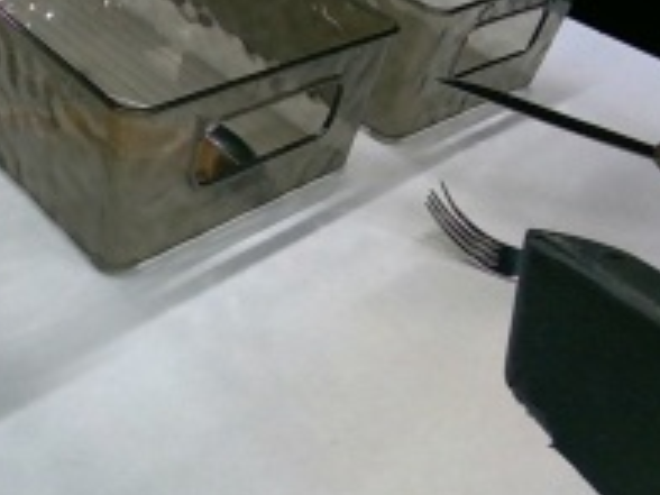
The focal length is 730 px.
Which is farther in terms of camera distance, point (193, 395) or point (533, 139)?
point (533, 139)

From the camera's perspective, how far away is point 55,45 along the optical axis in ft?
1.29

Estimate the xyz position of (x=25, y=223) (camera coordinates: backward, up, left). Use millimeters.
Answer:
(-284, 9, 125)

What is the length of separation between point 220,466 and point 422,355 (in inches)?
3.80

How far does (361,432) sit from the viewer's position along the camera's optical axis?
0.26m

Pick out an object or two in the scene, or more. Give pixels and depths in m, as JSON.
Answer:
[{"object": "fork", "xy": [473, 234], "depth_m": 0.356}]

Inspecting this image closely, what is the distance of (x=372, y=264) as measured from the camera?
32.5cm

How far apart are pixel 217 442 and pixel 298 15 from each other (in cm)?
21.5

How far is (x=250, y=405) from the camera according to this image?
0.827 feet

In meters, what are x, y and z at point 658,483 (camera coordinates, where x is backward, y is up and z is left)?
(-0.080, -0.023, -0.031)

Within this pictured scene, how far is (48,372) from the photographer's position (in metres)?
0.24

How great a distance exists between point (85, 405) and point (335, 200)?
6.40 inches

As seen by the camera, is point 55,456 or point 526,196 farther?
point 526,196

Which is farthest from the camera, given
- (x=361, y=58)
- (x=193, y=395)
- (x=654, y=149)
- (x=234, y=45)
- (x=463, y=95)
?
(x=463, y=95)

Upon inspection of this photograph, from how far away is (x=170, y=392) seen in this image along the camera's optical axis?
0.807 feet

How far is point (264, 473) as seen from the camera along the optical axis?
0.772ft

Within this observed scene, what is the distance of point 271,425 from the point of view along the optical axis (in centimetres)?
24.9

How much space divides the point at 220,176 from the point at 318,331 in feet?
0.23
